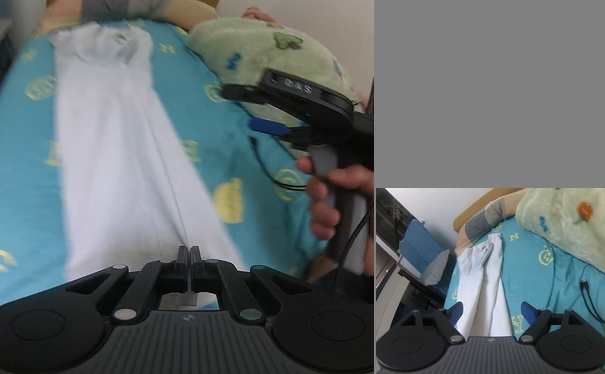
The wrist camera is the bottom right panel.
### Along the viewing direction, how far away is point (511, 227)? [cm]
55.2 cm

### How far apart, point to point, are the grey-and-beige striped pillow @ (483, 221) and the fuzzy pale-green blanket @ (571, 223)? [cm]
55.7 cm

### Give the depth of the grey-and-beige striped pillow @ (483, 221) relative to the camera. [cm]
66.4 cm

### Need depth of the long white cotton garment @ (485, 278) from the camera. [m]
0.420 m

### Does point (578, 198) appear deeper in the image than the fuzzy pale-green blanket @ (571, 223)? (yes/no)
no

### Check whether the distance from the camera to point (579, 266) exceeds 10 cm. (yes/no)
yes

